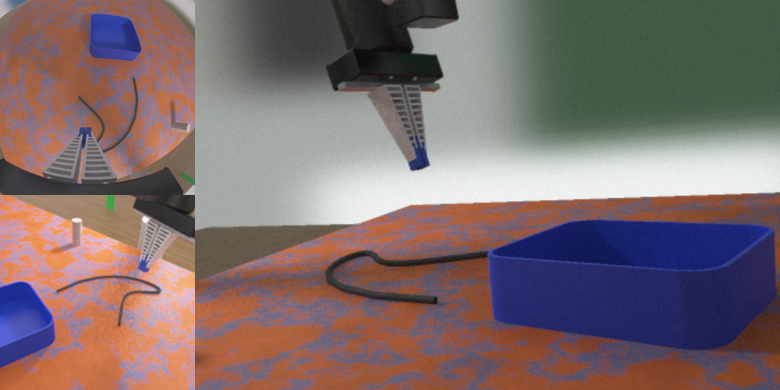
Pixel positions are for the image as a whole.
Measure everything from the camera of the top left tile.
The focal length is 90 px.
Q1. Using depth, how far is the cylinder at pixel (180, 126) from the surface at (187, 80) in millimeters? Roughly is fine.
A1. 225mm

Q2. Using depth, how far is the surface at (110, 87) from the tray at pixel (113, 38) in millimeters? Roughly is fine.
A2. 162mm

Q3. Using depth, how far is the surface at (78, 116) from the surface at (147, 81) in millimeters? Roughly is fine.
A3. 209mm

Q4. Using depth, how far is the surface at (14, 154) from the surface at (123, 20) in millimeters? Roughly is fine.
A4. 588mm

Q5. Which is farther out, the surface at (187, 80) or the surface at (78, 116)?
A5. The surface at (187, 80)

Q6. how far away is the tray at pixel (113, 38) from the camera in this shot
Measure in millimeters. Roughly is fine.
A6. 240mm

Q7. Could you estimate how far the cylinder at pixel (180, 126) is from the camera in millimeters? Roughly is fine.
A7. 182mm

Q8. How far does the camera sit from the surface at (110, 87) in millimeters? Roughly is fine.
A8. 222mm

